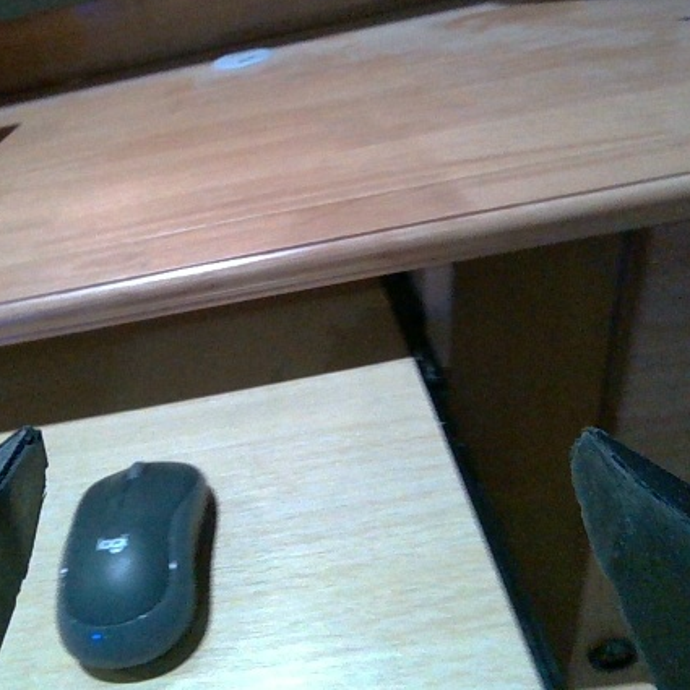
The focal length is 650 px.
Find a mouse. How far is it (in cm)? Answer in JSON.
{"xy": [133, 565], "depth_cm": 23.3}
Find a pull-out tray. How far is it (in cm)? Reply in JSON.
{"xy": [325, 599], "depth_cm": 24.2}
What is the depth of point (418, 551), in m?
0.250
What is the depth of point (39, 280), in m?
0.334
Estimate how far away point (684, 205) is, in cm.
29.5
